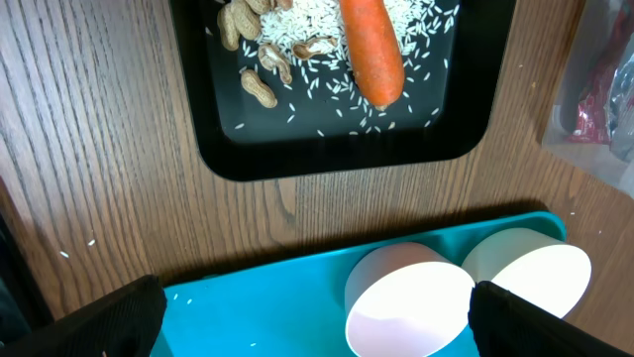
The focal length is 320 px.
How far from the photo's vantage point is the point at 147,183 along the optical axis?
228mm

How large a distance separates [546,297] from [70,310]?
1.382 ft

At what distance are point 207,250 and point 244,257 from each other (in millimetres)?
31

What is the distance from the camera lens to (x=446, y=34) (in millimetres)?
219

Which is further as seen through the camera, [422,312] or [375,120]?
[422,312]

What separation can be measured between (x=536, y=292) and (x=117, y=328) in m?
0.339

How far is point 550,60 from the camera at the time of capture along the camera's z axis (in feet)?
0.810

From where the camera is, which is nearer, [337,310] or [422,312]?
[422,312]

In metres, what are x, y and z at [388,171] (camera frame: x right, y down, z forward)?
(0.058, -0.007, 0.263)

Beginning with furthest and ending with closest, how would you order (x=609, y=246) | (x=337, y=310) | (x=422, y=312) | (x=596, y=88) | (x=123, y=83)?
(x=609, y=246) → (x=337, y=310) → (x=422, y=312) → (x=596, y=88) → (x=123, y=83)

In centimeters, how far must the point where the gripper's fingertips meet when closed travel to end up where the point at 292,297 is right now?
22.0

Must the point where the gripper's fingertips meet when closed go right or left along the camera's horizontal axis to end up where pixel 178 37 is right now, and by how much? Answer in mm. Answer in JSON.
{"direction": "left", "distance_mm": 68}

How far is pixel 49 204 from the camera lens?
8.71 inches

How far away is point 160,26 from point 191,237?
0.498 feet

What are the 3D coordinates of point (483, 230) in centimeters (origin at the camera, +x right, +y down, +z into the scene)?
(15.9, 4.9, 30.6)

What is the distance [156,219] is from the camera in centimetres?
24.2

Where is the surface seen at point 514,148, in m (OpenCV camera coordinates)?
(0.171, -0.027, 0.278)

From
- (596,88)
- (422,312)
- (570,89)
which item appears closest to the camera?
(596,88)

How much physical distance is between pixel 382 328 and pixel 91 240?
258 millimetres

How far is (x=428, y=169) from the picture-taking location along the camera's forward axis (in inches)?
10.62

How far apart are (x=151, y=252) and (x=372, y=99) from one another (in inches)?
8.08

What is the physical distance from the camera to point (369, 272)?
268 millimetres

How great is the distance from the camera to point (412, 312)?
0.965 ft

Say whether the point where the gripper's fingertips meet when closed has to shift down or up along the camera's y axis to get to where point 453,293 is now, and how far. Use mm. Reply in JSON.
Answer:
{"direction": "down", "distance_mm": 62}

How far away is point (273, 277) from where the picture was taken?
284 mm

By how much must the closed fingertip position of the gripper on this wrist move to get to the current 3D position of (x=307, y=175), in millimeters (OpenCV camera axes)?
(-6, -37, 108)

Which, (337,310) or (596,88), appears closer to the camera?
(596,88)
